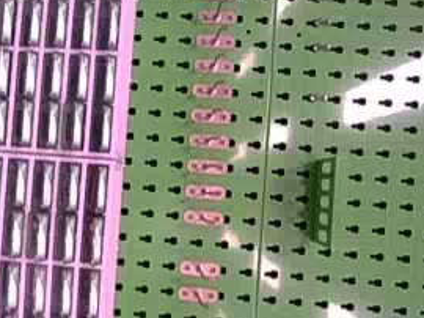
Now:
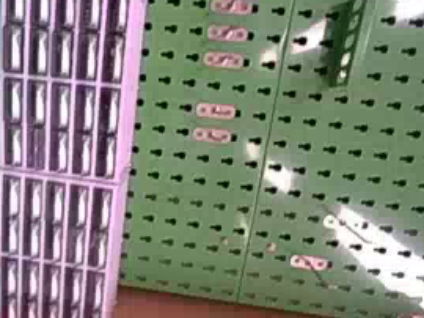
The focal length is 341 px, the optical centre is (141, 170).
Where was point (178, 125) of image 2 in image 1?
[161, 284]
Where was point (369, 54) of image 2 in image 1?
[344, 208]
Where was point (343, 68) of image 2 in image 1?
[322, 227]
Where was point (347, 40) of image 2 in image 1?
[322, 199]
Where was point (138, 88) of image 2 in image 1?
[119, 247]
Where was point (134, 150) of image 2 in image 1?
[115, 310]
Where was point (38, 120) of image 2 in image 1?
[10, 304]
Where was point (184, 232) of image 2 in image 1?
out of view
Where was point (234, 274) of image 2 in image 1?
out of view
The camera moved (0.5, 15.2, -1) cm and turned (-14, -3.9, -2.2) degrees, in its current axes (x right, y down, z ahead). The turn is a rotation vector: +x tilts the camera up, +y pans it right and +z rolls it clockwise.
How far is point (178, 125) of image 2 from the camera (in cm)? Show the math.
Match in image 1: (161, 284)
Lens distortion: small
Without the rotation = (161, 284) rotated by (14, 3.9, 2.2) degrees = (180, 198)
Parallax in y = 198 - 125 = 73 px
Pixels from centre = 198 - 170 = 28 px
Depth = (focal length * move down - pixels from centre * move ahead) / parallax = (341 * 15.2 - 28 * (-1)) / 73 = (5183.2 - (-28)) / 73 = 5211.2 / 73 = 71.4 cm
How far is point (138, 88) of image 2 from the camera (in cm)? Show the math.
Match in image 1: (119, 247)
Lens distortion: small
Without the rotation = (119, 247) rotated by (14, 3.9, 2.2) degrees = (141, 162)
Parallax in y = 162 - 88 = 74 px
Pixels from centre = 162 - 170 = -8 px
Depth = (focal length * move down - pixels from centre * move ahead) / parallax = (341 * 15.2 - (-8) * (-1)) / 74 = (5183.2 - 8) / 74 = 5175.2 / 74 = 69.9 cm
